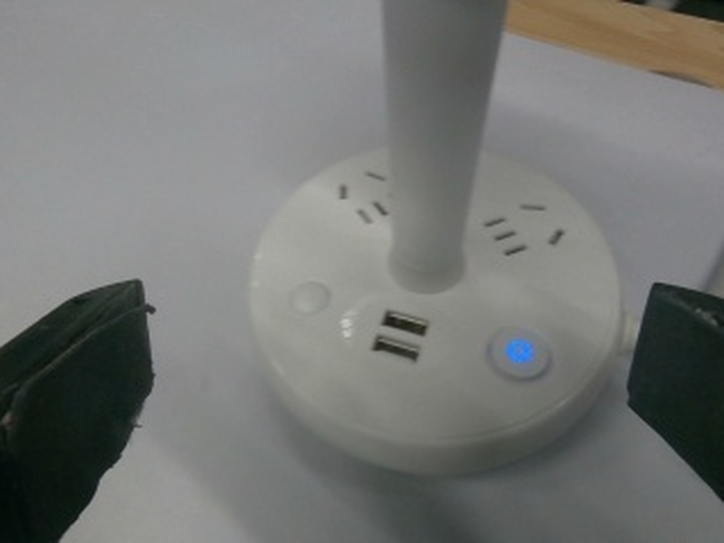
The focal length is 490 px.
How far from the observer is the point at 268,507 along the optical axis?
14.8cm

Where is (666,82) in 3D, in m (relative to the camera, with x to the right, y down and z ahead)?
(0.149, -0.093, 0.247)

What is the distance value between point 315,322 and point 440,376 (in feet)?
0.132

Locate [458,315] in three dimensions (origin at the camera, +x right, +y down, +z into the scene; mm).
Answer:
(28, 13, 147)

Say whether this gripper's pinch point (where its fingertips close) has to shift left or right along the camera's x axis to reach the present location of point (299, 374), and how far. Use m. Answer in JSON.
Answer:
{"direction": "left", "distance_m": 0.021}

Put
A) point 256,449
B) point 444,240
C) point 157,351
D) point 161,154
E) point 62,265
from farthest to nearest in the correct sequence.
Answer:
point 161,154
point 62,265
point 157,351
point 256,449
point 444,240

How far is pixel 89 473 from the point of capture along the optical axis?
0.068m

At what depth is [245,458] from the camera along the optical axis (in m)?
0.156

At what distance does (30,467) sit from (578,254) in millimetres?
149

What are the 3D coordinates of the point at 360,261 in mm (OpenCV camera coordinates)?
(-1, -3, 160)

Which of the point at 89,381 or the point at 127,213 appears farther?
the point at 127,213

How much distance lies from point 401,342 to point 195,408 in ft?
0.254

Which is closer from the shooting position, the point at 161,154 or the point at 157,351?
the point at 157,351

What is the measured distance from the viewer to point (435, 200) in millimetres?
124

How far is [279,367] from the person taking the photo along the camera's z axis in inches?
5.61

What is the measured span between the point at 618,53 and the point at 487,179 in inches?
7.34

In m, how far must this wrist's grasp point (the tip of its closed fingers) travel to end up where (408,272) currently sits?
0.039

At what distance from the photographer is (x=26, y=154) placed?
0.821ft

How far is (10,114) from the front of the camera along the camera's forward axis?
0.272 m

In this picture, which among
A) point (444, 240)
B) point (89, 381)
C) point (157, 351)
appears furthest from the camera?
point (157, 351)

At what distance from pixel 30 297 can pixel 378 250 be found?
5.88 inches

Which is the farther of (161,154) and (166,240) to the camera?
(161,154)

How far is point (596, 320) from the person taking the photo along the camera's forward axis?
0.470ft

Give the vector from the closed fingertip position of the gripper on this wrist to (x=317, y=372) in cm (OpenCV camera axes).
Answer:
(-1.6, 2.2, 2.8)

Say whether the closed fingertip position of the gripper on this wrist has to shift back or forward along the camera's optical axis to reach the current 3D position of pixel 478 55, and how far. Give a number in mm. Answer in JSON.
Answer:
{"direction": "back", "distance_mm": 19}

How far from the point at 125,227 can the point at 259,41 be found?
14.9 centimetres

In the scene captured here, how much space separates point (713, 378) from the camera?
75 mm
